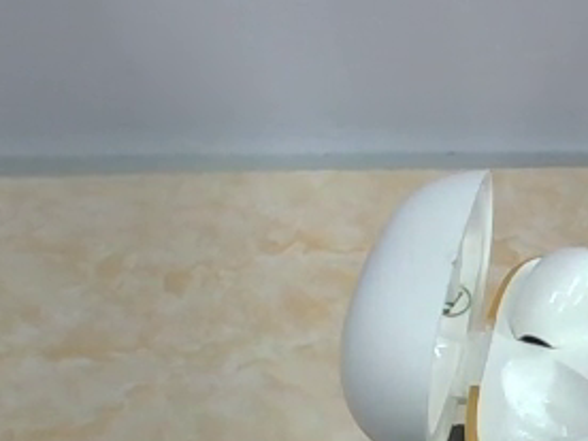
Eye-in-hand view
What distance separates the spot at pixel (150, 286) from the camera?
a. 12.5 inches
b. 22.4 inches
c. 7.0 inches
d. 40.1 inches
b.
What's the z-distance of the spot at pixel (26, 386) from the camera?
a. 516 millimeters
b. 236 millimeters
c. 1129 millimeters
a.
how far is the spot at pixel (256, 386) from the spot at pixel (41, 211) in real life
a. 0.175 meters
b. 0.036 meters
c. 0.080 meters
a.
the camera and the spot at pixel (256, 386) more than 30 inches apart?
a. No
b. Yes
a.
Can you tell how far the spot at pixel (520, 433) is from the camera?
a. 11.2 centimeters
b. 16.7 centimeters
a.
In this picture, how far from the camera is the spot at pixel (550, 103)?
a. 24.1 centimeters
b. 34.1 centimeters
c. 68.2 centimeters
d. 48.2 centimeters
c.
